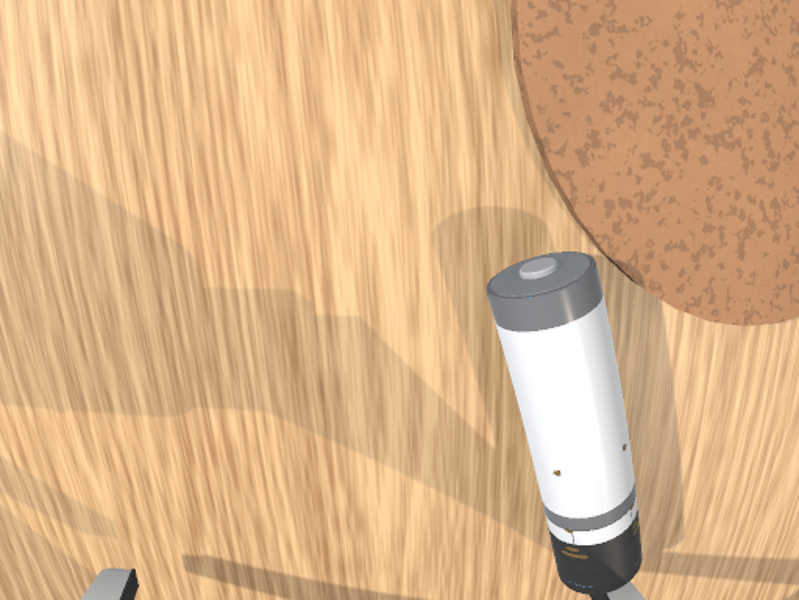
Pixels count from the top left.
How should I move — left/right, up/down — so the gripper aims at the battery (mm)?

right by 30 and up by 45

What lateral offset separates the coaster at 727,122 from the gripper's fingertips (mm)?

right by 61

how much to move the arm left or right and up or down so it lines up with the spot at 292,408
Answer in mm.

left by 15 and up by 37

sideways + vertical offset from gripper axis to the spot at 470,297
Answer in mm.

right by 16 and up by 58

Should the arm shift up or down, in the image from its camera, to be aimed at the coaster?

up

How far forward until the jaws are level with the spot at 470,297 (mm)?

8

